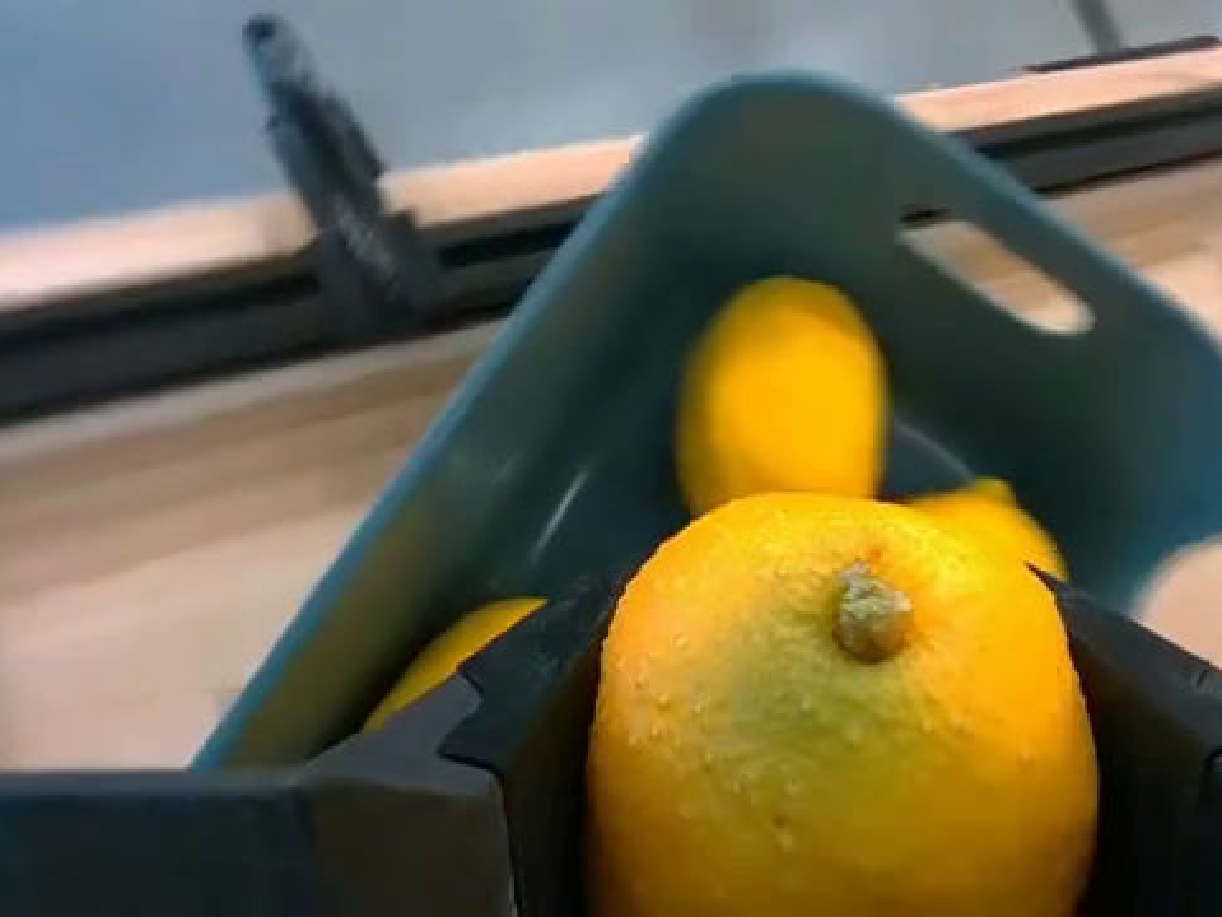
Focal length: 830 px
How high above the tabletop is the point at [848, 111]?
It's 3.1 inches up.
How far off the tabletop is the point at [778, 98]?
It's 3.0 inches up.
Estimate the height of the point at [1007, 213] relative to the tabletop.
It's 3.0 inches up.
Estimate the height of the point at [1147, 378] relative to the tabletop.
Its height is 2.6 inches.
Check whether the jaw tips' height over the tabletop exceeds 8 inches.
No.
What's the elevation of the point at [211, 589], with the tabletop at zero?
Its height is 0.0 inches.
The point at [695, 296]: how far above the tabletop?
It's 1.1 inches up.
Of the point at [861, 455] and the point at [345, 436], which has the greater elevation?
The point at [861, 455] is higher.
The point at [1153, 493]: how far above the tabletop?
Its height is 2.1 inches.
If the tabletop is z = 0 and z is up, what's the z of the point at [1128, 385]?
It's 2.4 inches up.
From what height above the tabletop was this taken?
The camera is at 8.3 inches.
